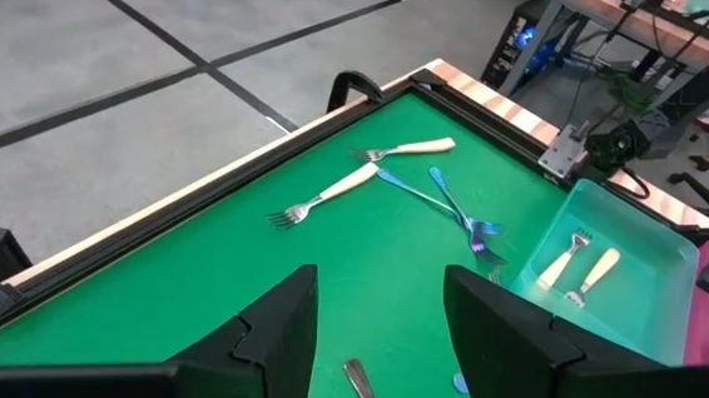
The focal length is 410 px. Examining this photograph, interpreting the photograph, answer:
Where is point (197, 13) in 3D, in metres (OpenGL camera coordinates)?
(-0.976, 1.152, -2.516)

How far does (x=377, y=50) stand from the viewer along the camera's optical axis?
270.3 centimetres

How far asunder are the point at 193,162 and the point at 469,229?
139.0cm

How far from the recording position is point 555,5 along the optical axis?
1858 mm

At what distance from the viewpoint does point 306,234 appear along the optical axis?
522mm

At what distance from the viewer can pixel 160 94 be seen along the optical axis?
192.6 centimetres

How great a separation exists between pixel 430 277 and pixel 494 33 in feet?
10.939

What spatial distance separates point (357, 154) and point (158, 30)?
2.184 metres

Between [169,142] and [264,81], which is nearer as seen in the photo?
[169,142]

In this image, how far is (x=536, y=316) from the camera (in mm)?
74

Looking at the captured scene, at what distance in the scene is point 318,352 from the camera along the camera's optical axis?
0.422 metres

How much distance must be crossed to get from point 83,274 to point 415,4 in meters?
3.492

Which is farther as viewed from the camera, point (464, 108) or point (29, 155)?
point (29, 155)

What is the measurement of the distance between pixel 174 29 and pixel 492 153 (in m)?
2.247

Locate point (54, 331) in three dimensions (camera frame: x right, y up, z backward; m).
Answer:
(-0.288, -0.127, -0.375)

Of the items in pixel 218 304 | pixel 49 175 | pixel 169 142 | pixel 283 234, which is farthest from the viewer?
pixel 169 142

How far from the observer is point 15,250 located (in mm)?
737

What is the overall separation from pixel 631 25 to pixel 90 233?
215.5cm

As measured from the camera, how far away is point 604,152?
656mm

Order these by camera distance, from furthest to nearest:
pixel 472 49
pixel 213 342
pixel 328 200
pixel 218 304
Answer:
pixel 472 49
pixel 328 200
pixel 218 304
pixel 213 342

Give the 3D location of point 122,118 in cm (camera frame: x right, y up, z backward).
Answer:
(-102.4, 35.6, -176.4)

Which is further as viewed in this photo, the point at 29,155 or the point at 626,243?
the point at 29,155

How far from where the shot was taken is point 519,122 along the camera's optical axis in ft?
2.703
